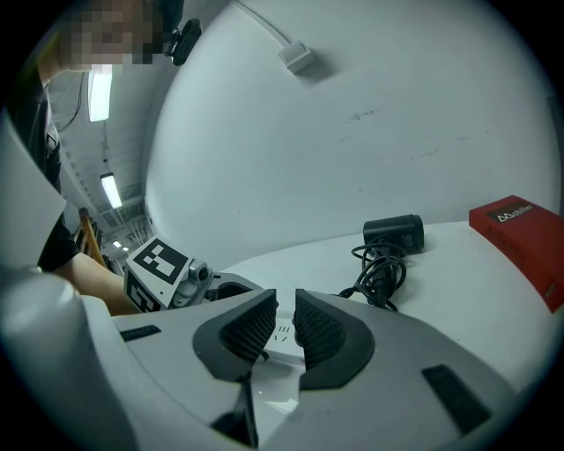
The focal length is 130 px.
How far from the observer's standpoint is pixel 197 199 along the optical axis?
0.78 metres

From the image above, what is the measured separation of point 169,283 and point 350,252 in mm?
357

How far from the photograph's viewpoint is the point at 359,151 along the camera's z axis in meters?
0.30

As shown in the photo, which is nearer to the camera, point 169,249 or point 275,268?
point 169,249

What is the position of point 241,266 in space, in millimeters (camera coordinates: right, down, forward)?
(-173, 182, 540)

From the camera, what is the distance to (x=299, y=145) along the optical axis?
373mm

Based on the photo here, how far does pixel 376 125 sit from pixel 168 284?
503mm

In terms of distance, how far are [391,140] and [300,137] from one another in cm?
25.6

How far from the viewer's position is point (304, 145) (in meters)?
0.37

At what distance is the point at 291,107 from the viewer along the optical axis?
33.4 cm

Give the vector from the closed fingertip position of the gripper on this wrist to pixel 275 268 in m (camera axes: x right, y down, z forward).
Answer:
(-0.016, 0.090, 0.309)

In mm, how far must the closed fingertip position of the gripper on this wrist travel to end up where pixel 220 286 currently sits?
112

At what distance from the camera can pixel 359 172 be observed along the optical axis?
0.32 metres

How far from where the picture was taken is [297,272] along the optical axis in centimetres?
34.1

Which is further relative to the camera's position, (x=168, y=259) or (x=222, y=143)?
(x=222, y=143)

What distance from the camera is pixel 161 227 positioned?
1.64 meters

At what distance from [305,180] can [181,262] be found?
0.38 m

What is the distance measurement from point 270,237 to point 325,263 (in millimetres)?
304

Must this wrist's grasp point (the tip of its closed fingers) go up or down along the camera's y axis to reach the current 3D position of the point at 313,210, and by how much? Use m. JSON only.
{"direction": "up", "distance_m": 0.099}

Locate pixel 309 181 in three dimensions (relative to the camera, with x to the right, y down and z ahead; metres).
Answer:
(0.085, -0.132, 0.402)

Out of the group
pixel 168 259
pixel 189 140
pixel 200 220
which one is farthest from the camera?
pixel 200 220

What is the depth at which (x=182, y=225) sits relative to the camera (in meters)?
1.11

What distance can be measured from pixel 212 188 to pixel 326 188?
1.902 feet

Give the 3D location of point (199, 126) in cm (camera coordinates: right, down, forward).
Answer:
(-43.8, -51.6, 54.3)

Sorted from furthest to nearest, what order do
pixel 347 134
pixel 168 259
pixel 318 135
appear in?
1. pixel 318 135
2. pixel 347 134
3. pixel 168 259

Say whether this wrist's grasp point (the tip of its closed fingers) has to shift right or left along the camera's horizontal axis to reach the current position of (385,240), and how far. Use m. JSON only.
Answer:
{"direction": "right", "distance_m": 0.198}

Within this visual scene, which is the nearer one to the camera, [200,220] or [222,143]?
[222,143]
